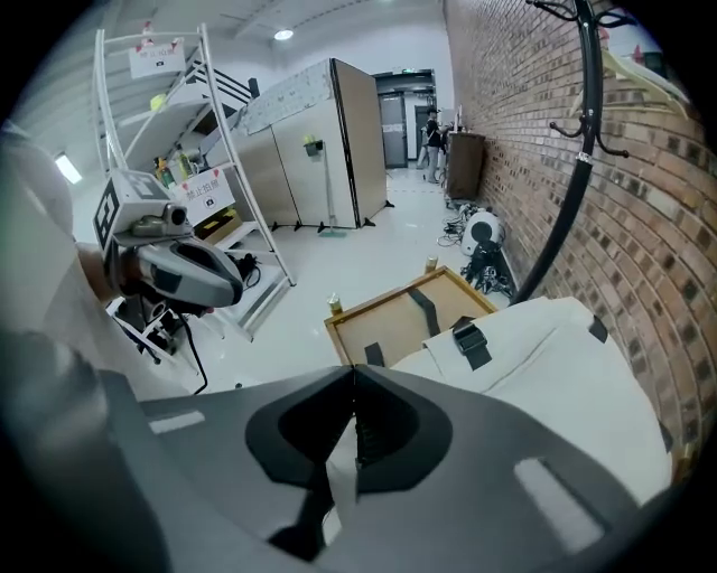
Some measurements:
How distant is the point at (241, 169) from the point at (254, 311)? [metres] Leave out the unit. 0.97
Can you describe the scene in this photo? This is an indoor room with a shiny pale floor, a brick wall on the right and a white metal rack on the left. A white fabric item with a black buckle lies by a shallow wooden-framed piece in front of the gripper, and a dark coat stand rises beside the wall. Tall beige partition panels stand further back, with a doorway and someone in dark clothing beyond.
Say which is nearer to the lens: the point at (402, 206) or the point at (241, 169). point at (241, 169)
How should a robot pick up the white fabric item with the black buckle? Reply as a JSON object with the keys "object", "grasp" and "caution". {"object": "white fabric item with a black buckle", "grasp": "pinch a fold of the fabric or the strap by the buckle and lift slowly", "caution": "the fabric may sag or snag on the wooden frame next to it"}
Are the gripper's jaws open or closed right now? The gripper's jaws look closed, with their tips meeting.
